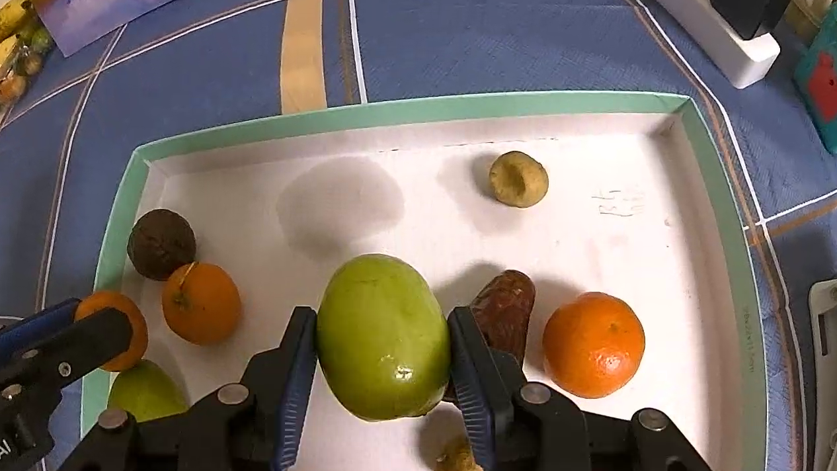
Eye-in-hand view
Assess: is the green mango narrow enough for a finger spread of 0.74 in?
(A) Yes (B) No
(B) No
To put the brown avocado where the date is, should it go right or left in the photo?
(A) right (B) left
(A) right
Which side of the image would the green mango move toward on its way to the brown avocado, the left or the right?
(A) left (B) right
(A) left
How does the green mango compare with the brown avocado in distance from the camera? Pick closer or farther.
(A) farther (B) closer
(B) closer
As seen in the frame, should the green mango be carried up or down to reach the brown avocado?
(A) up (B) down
(A) up
